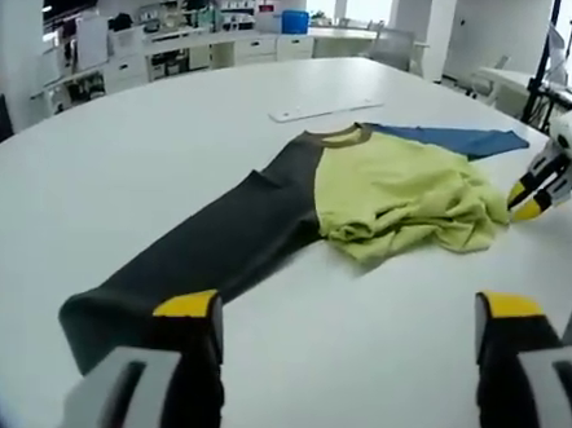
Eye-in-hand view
distance from camera to the spot at pixel (124, 234) in centimeters? Format: JSON
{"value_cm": 30.9}
farther from camera: the spot at pixel (462, 347) or the spot at pixel (404, 237)? Format: JSON
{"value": "spot at pixel (404, 237)"}
Distance of the spot at pixel (203, 285) from the lens in centimeters? Format: JSON
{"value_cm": 25.5}
Would the spot at pixel (245, 54) be farther from the viewpoint than the spot at pixel (355, 223)? Format: JSON
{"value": true}
